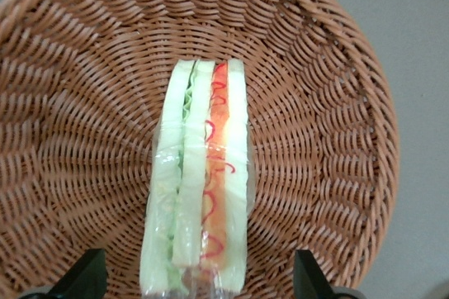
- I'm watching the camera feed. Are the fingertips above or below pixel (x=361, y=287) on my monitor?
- Above
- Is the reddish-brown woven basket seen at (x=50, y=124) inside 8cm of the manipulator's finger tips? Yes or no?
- No
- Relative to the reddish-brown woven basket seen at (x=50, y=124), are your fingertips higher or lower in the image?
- Lower
